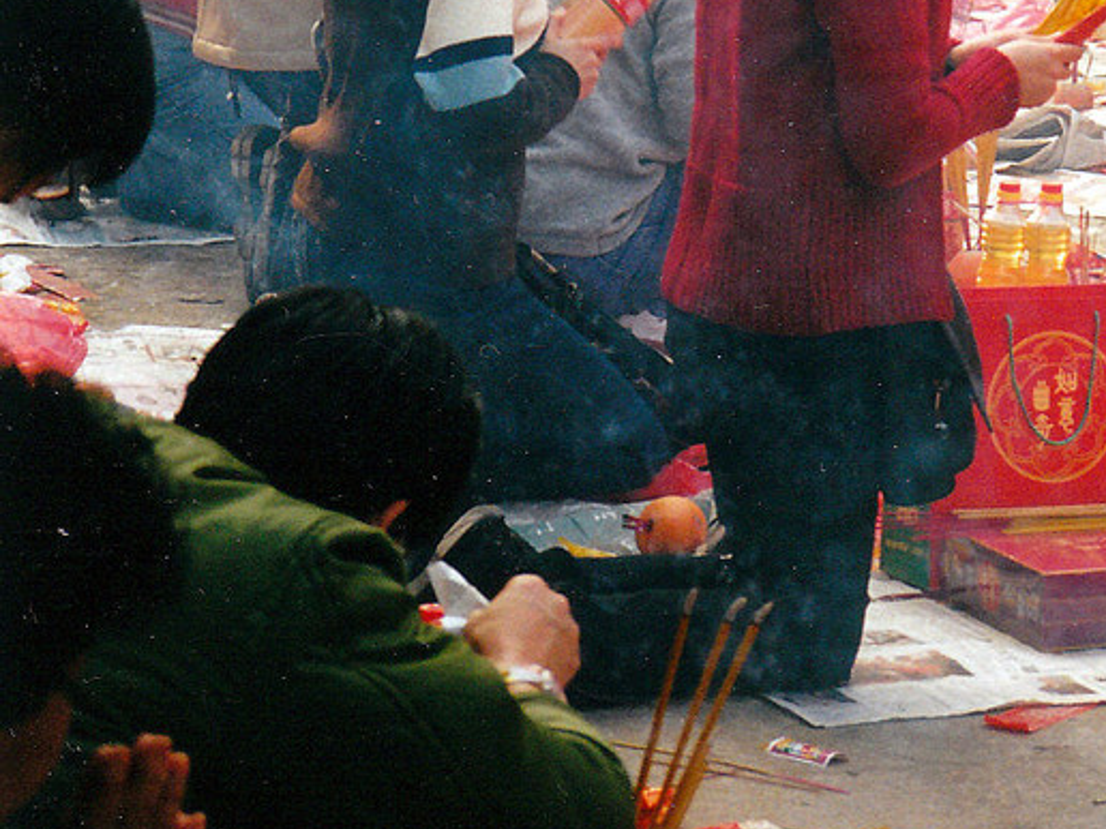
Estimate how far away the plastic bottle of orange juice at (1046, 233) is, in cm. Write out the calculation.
Edges: (1049, 182), (1048, 285)
Actual size ~ 14.5 cm
Size in pixels = sqrt((1049 - 1048)**2 + (285 - 182)**2) = 103 px
Focal length ~ 4990 px
Distance = focal length * actual size / size in pixels = 4990 * 14.5 / 103 = 702.5 cm
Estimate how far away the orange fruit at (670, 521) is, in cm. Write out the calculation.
Edges: (632, 524), (708, 524)
Actual size ~ 9.4 cm
Size in pixels = 708 - 632 = 76 px
Distance = focal length * actual size / size in pixels = 4990 * 9.4 / 76 = 617.2 cm
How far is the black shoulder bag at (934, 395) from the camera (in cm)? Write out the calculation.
Edges: (951, 283), (944, 497)
Actual size ~ 23.9 cm
Size in pixels = sqrt((951 - 944)**2 + (497 - 283)**2) = 214 px
Distance = focal length * actual size / size in pixels = 4990 * 23.9 / 214 = 557.3 cm
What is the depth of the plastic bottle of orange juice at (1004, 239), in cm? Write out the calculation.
Edges: (1003, 179), (1002, 286)
Actual size ~ 15.2 cm
Size in pixels = sqrt((1003 - 1002)**2 + (286 - 179)**2) = 107 px
Distance = focal length * actual size / size in pixels = 4990 * 15.2 / 107 = 708.9 cm
